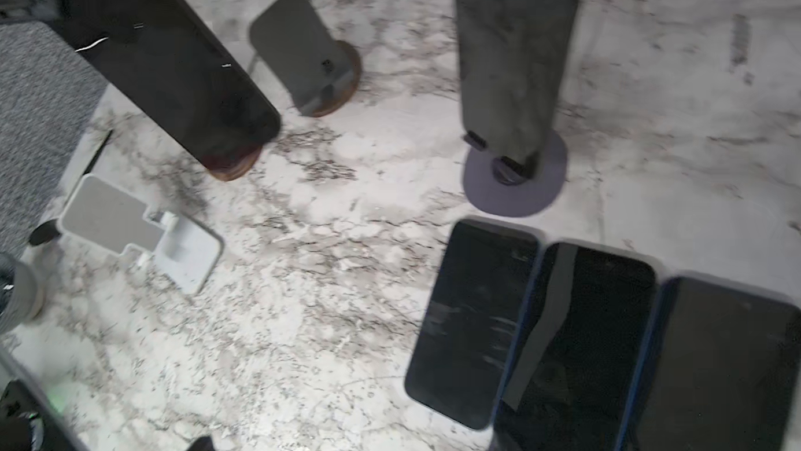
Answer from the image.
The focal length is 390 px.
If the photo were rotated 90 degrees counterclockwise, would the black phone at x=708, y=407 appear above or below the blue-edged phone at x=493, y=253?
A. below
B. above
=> B
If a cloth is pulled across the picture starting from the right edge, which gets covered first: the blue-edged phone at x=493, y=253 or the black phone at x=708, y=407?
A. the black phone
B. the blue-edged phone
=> A
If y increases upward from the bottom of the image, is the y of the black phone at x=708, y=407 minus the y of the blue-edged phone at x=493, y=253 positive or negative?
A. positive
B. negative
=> B
